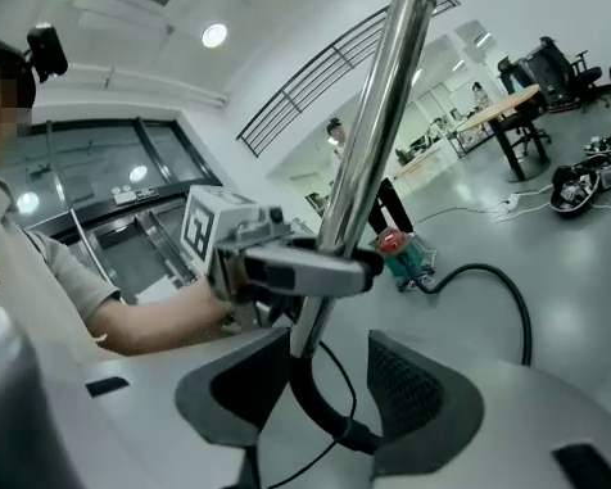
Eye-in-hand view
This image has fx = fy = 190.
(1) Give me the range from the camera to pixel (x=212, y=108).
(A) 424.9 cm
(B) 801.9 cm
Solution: (A) 424.9 cm
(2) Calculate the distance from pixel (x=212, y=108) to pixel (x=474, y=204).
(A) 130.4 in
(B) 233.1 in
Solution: (B) 233.1 in
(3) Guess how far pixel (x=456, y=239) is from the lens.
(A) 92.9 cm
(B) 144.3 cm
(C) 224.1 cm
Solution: (B) 144.3 cm
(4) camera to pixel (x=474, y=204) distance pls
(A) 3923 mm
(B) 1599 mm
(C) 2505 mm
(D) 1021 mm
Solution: (B) 1599 mm
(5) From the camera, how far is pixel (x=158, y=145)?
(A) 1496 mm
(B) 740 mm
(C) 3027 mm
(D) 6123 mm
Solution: (C) 3027 mm
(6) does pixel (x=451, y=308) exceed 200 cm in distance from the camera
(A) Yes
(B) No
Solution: (B) No
